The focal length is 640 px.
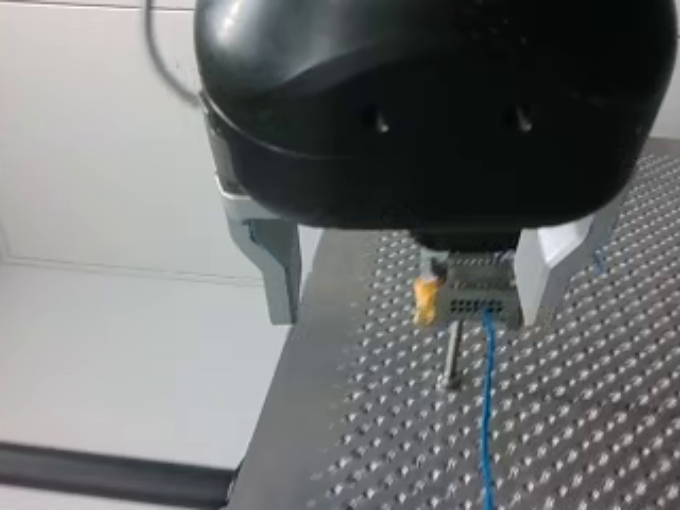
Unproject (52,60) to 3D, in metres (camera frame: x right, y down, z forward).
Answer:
(-0.638, -0.431, 1.471)

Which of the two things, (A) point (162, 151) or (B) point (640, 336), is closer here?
(B) point (640, 336)

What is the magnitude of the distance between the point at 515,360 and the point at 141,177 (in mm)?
1294

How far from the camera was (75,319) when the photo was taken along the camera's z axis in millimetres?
1622

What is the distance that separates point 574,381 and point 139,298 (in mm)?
1397

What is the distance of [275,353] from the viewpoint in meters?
1.529

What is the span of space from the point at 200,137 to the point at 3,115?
1.555ft

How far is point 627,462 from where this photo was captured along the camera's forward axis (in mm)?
424

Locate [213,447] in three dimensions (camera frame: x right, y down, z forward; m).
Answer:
(-0.254, 0.387, 1.304)

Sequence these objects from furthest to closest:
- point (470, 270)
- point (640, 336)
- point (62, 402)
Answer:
point (62, 402), point (640, 336), point (470, 270)

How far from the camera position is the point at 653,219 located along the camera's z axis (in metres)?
0.694

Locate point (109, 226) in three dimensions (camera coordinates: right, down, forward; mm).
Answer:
(-595, -74, 1697)

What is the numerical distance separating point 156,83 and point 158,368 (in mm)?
640

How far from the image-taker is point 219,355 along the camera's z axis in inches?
59.76

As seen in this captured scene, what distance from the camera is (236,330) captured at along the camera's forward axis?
1596mm

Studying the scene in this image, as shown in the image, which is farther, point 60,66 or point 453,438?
point 60,66

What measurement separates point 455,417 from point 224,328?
3.953ft

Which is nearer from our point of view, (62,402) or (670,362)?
(670,362)

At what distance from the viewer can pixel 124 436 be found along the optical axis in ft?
4.339

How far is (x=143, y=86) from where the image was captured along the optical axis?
4.845 ft

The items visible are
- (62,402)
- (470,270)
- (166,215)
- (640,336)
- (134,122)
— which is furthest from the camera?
(166,215)

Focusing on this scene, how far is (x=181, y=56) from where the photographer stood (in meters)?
1.431

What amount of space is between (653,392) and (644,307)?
0.108m
